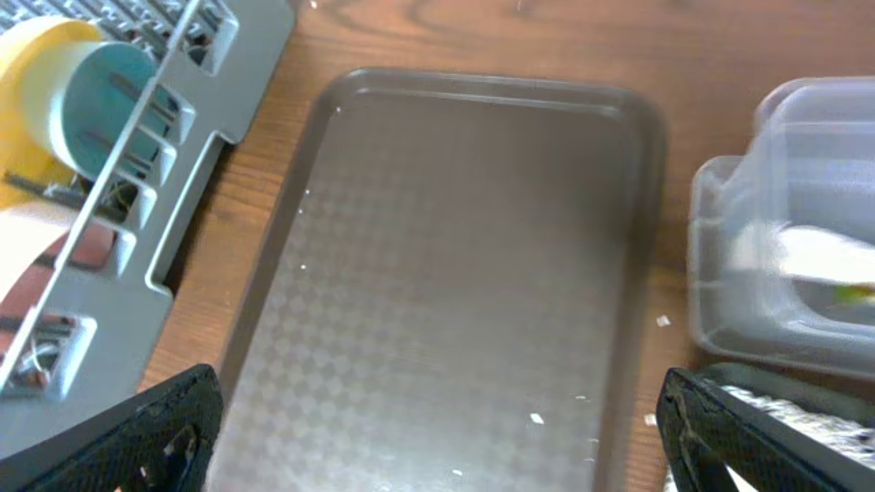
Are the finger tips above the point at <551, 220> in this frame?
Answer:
No.
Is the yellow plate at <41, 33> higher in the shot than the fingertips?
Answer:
Yes.
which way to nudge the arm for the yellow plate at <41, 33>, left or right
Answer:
Left.
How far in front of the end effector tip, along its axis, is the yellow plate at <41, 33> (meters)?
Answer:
0.281 m.
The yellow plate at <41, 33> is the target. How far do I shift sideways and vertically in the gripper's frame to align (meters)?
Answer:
0.287 m to the left / 0.078 m up.
